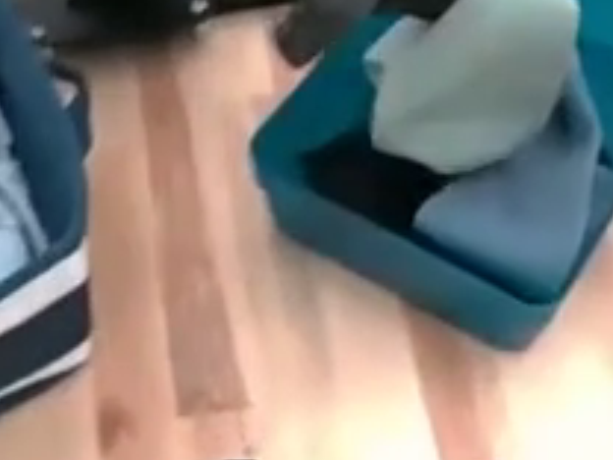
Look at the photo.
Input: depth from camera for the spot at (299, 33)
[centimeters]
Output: 42.2 centimeters
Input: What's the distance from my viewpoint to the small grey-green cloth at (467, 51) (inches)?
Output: 18.6 inches
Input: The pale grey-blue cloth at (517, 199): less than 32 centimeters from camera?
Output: no
